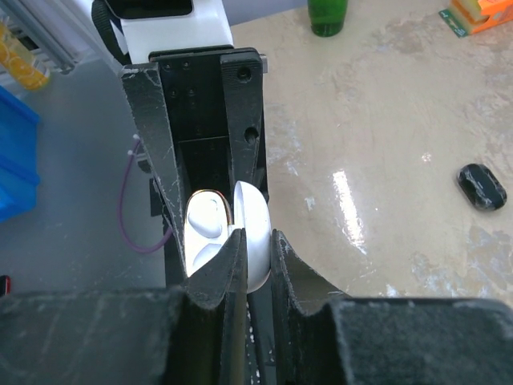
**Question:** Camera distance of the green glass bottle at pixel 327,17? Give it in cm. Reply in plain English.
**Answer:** It's roughly 52.9 cm from the lens.

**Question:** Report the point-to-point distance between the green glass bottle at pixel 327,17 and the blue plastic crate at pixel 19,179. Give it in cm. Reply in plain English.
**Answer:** Roughly 56.9 cm in a straight line.

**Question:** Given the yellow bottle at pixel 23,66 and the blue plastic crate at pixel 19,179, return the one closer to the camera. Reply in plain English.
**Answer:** The blue plastic crate is closest.

